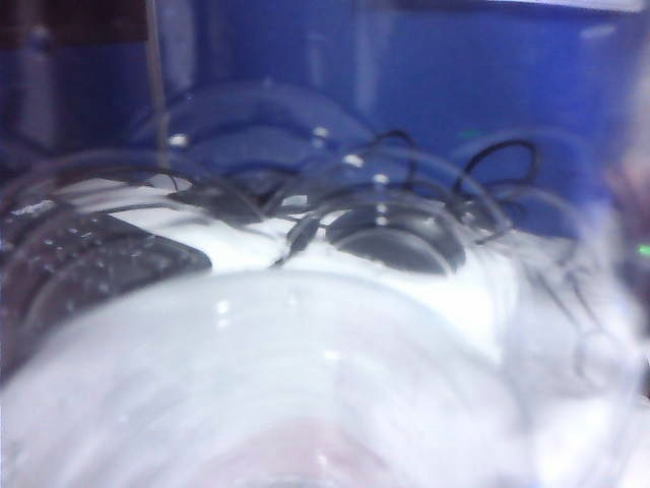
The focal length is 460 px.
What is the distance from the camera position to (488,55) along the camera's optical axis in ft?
1.61

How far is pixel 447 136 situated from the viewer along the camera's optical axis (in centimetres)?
52.6

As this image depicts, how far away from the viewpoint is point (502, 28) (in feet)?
1.57

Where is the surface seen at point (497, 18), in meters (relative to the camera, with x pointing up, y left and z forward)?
(0.233, -0.168, 0.476)

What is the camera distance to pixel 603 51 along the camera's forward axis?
466mm

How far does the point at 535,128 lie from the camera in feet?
1.66

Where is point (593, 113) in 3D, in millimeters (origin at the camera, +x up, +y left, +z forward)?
(139, -275, 490)

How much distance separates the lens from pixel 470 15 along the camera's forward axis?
48.2 centimetres

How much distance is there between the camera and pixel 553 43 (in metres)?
0.47

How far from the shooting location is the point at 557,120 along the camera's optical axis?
499 millimetres

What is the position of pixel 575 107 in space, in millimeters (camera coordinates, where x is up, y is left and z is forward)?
(146, -256, 491)

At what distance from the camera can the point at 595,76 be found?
18.76 inches

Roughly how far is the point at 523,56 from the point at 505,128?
0.07 meters
